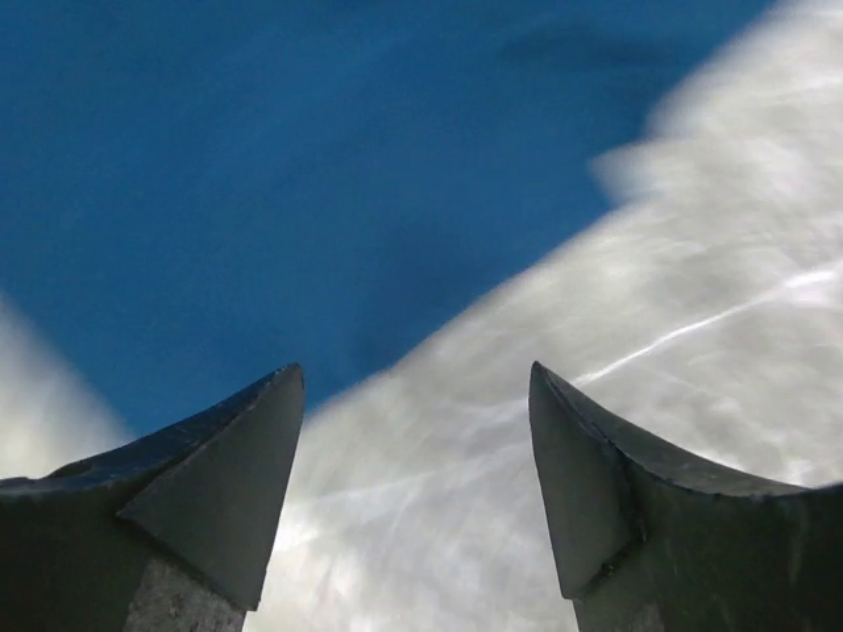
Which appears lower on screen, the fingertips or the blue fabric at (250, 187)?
The fingertips
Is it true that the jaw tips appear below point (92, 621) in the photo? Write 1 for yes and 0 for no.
0
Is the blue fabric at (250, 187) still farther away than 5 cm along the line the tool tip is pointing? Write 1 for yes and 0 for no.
1
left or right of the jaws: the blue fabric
Left
